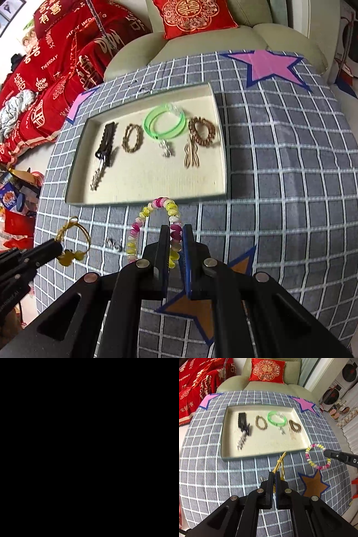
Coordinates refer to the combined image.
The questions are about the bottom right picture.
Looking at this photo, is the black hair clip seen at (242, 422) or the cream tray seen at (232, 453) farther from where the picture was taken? The black hair clip.
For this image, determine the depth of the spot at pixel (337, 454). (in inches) 5.3 inches.
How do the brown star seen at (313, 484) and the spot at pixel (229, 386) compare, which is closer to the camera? The brown star seen at (313, 484).
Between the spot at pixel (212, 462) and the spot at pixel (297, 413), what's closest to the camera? The spot at pixel (212, 462).
